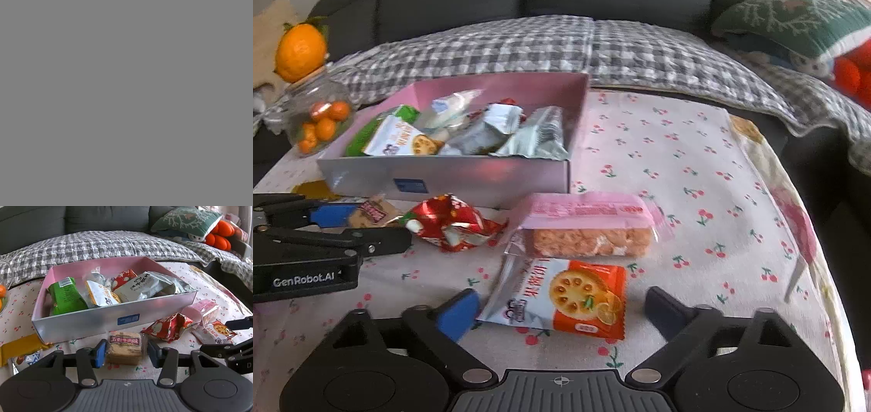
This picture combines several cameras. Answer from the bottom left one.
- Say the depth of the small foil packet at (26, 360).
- 119 mm
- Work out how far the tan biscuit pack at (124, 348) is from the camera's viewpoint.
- 137 mm
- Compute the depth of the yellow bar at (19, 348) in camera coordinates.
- 135 mm
